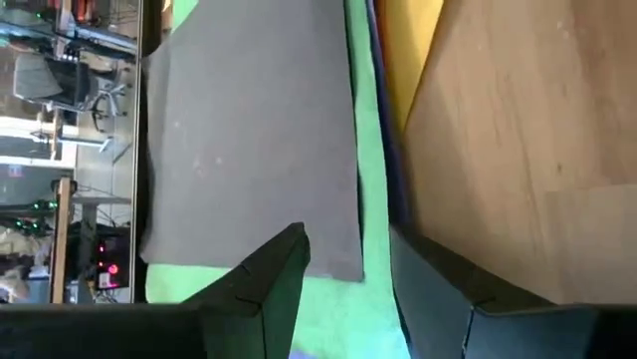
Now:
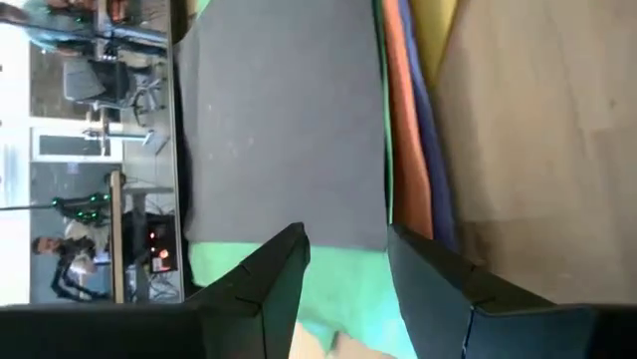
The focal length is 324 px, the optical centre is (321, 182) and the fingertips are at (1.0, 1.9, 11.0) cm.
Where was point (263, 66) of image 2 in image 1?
[235, 90]
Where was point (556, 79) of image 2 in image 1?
[513, 140]
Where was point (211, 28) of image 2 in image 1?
[185, 45]
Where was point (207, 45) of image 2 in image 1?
[179, 61]
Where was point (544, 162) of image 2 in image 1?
[501, 212]
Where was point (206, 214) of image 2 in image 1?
[166, 233]
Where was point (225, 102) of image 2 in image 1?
[194, 119]
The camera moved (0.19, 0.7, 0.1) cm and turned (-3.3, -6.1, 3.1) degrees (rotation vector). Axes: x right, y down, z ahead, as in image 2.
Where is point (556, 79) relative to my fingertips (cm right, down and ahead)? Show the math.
Same point in image 1: (513, 140)
Lens distortion: small
With the camera's turn undone = (513, 140) rotated by (3.3, 6.1, -3.1) degrees = (562, 105)
Parallax in y = 105 - 79 = 26 px
Pixels from centre = 105 - 182 = -77 px
Depth = (focal length × move down - pixels from centre × move ahead) / parallax = (324 × 0.7 - (-77) × 0.1) / 26 = (226.8 - (-7.7)) / 26 = 234.5 / 26 = 9.0 cm
Right of the camera = (x - centre x) × depth / focal length = (556 - 321) × 9.0 / 324 = 6.5 cm
Down from the camera = (y - centre y) × depth / focal length = (79 - 182) × 9.0 / 324 = -2.9 cm
From the fingertips = (right, down, depth) - fingertips = (6.5, -2.9, 9.0) - (1.0, 1.9, 11.0) = (5.5, -4.8, -2.0) cm
Between the fingers? no
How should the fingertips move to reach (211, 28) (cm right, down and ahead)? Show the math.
Same point in image 1: (185, 45)
Lens distortion: small
With the camera's turn undone = (185, 45) rotated by (3.3, 6.1, -3.1) degrees = (214, 35)
Parallax in y = 35 - 28 = 7 px, too small to triangulate
Depth by eye ≈ 28.4 cm
Right of the camera = (x - centre x) × depth / focal length = (211 - 321) × 28.4 / 324 = -9.6 cm
Down from the camera = (y - centre y) × depth / focal length = (28 - 182) × 28.4 / 324 = -13.5 cm
From the fingertips = (right, down, depth) - fingertips = (-9.6, -13.5, 28.4) - (1.0, 1.9, 11.0) = (-10.6, -15.4, 17.4) cm
Between the fingers? no
